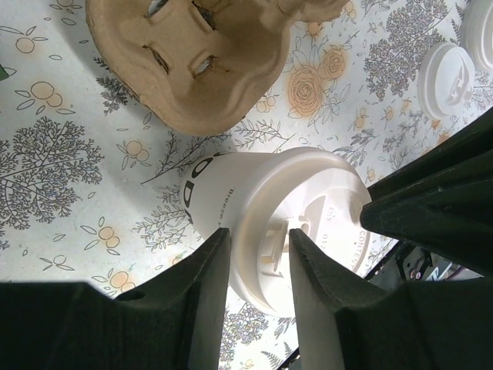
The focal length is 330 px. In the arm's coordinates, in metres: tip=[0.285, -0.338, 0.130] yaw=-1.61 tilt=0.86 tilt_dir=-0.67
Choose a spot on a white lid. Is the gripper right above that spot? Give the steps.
White lid: at (447, 72)
Spot straight below the gripper: (261, 230)
Offset right in the picture ~ 0.319 m
Offset up in the picture ~ 0.099 m
Picture right, in the arm's axes = (cos(yaw), sin(yaw)) = (cos(-1.61), sin(-1.61)) = (-0.039, -0.999)
Picture up, in the arm's axes = (-sin(yaw), cos(yaw)) = (0.999, -0.039)
Move = offset right * picture right + offset up * picture up = 0.319 * (-0.039, -0.999) + 0.099 * (0.999, -0.039) = (0.086, -0.323) m
New position = tip + move = (0.285, -0.338) + (0.086, -0.323) = (0.371, -0.661) m
Length of the move = sqrt(0.086**2 + (-0.323)**2) = 0.334 m
Lined up (within 0.02 m)? 0.334 >= 0.02, so no
